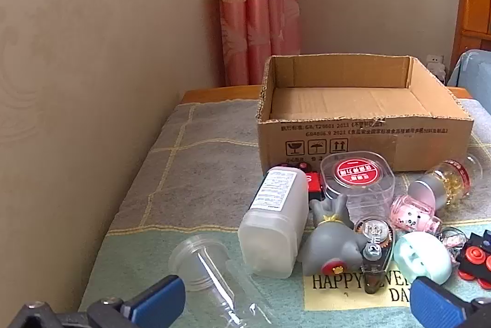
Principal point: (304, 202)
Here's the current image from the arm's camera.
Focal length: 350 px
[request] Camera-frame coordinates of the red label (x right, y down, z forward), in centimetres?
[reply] [6.0, -2.0, 34.4]
